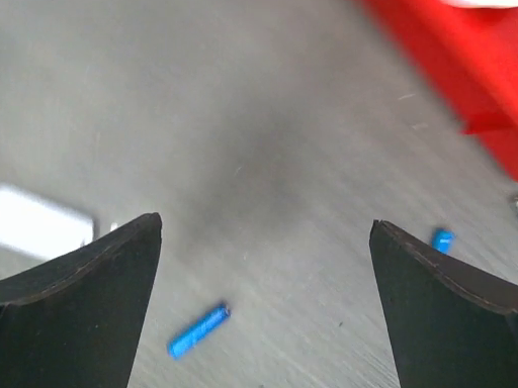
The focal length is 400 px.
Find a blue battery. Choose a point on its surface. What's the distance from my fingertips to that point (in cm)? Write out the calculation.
Where the fingertips would meet: pixel (264, 226), depth ≈ 14.9 cm
Blue battery: pixel (207, 324), depth ≈ 23.8 cm
Ahead = object depth − fingertip depth = 23.8 − 14.9 = 8.9 cm
Right of the fingertips ≈ -3.6 cm
Down from the fingertips ≈ 7.0 cm
Distance = √(ahead² + right² + down²) = √(8.9² + (-3.6)² + 7.0²) = 11.9 cm
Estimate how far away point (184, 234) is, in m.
0.24
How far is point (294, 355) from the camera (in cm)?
25.2
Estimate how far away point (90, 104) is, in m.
0.23
